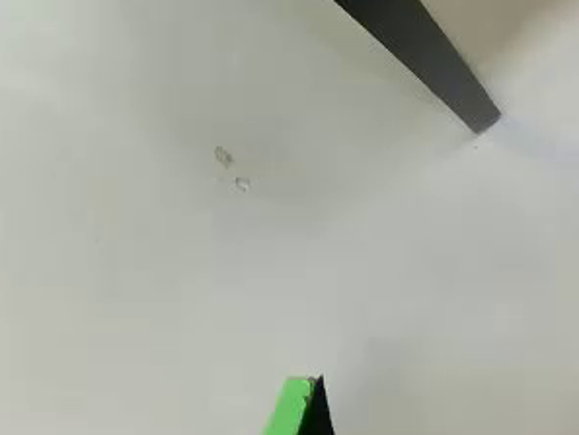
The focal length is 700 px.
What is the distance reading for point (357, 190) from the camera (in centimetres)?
23.2

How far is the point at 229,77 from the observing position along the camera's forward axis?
23.9 centimetres

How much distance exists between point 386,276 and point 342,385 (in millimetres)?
39

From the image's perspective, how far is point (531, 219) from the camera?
0.747 ft

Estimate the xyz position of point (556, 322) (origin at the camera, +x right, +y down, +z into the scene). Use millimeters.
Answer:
(90, 35, 223)

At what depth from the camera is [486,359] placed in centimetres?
22.3

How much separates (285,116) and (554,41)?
10.0 centimetres

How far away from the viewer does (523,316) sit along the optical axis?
0.224 m

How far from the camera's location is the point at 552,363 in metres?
0.222

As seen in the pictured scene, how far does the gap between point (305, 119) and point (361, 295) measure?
62 mm

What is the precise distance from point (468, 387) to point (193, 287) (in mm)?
97

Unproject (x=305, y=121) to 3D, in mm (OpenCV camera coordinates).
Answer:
(6, -32, 236)

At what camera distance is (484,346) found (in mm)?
224

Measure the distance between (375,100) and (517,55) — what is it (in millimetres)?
54

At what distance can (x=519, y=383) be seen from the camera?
0.222 metres

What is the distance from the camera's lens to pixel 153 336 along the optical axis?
230mm

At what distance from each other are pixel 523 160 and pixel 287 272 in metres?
0.088

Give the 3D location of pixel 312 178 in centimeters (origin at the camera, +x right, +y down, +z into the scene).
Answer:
(0.8, -1.3, 23.3)
